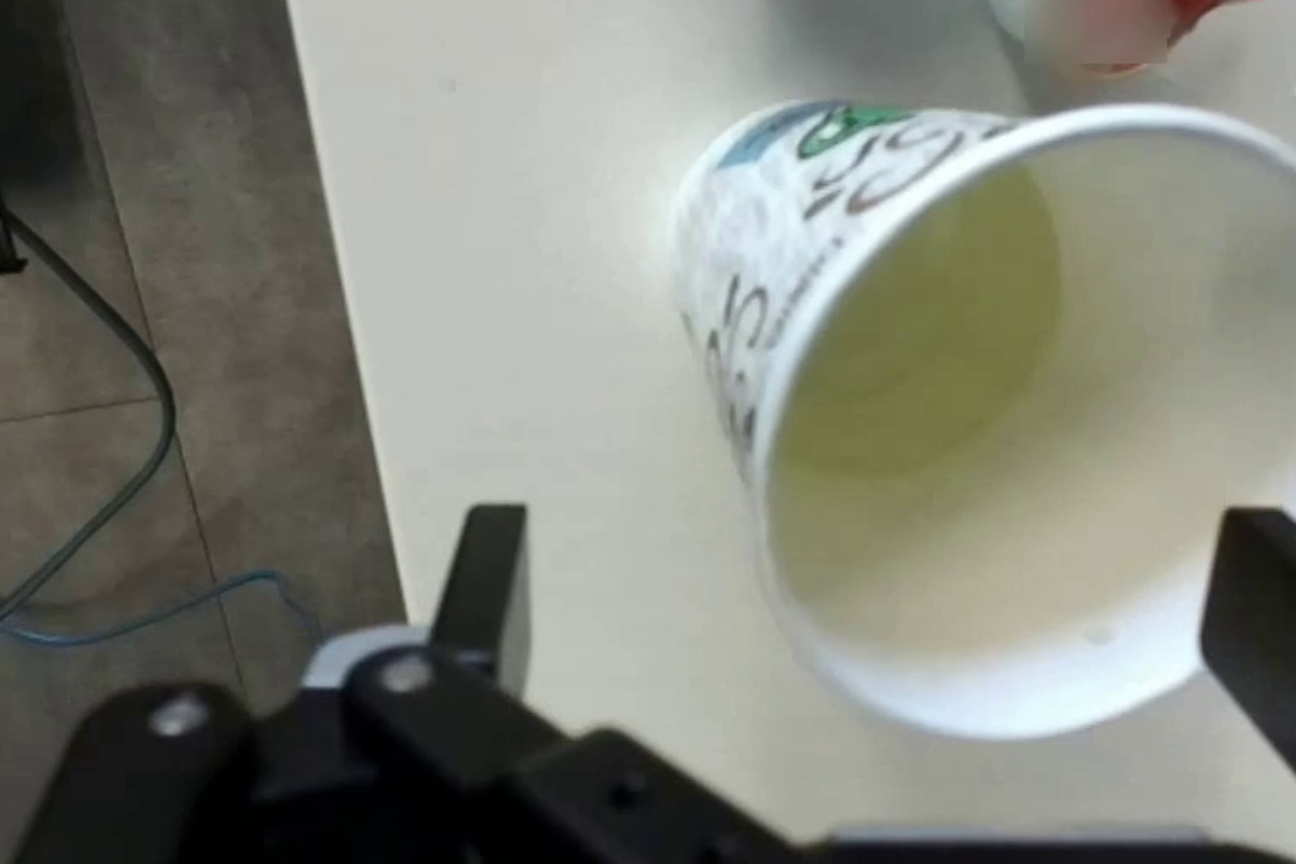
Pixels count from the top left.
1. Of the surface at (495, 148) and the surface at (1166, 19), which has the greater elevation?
the surface at (1166, 19)
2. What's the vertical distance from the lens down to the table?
25.2 cm
